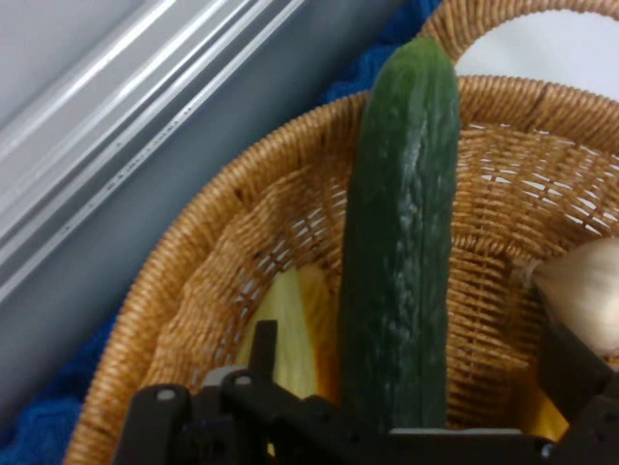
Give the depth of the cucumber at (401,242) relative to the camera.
Around 19.2 cm.

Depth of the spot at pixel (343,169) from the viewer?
It's roughly 25.9 cm from the lens.

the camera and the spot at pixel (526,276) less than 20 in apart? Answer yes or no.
Yes

